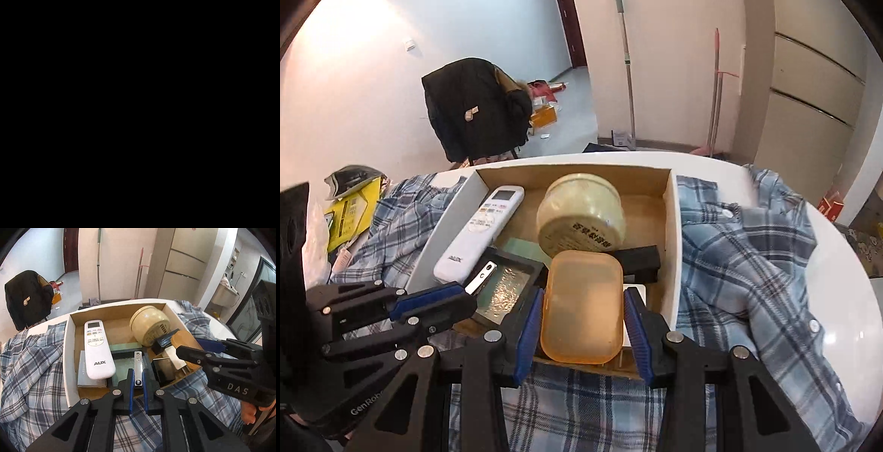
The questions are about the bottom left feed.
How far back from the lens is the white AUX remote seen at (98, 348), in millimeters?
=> Around 157 mm.
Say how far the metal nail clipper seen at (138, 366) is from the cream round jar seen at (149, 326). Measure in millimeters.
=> Around 72 mm.
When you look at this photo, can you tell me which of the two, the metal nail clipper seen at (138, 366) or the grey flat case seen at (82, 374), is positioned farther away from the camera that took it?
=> The grey flat case.
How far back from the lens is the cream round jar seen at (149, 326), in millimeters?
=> Around 167 mm.
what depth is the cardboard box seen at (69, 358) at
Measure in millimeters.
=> Around 149 mm.
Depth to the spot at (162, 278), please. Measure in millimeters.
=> Around 934 mm.
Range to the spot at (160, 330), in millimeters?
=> Around 190 mm.
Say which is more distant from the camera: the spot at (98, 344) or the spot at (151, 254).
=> The spot at (151, 254).
